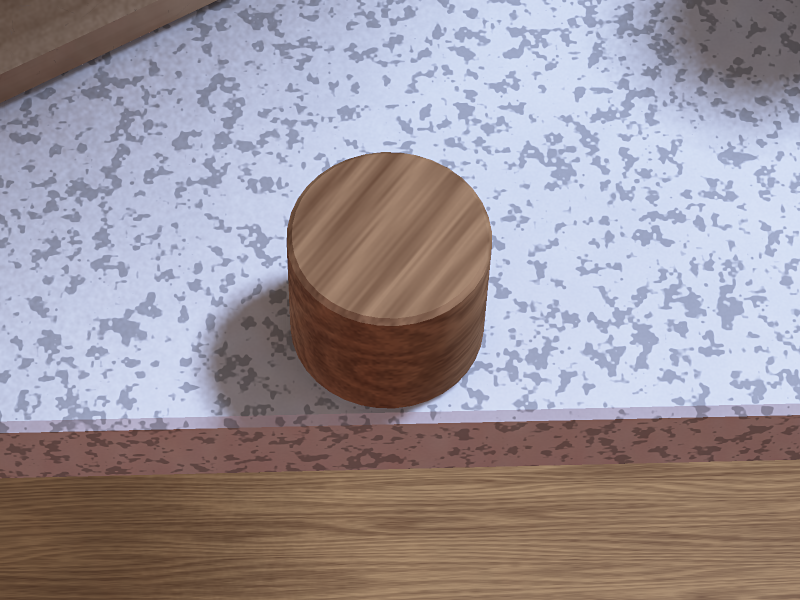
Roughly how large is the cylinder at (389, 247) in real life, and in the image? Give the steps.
Physical size ≈ 5.9 cm
Edge pixels: (389, 152), (389, 407)
Size in pixels = 407 − 152 = 255 px
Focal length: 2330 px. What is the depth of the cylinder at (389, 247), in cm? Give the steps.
Distance = focal length × physical size / size in pixels = 2330 × 5.9 / 255 = 53.9 cm
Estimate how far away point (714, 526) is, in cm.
155.9
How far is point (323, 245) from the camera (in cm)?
51.2
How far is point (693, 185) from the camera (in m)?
0.571
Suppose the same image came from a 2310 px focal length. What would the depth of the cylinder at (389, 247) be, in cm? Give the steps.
Distance = focal length × physical size / size in pixels = 2310 × 5.9 / 255 = 53.4 cm
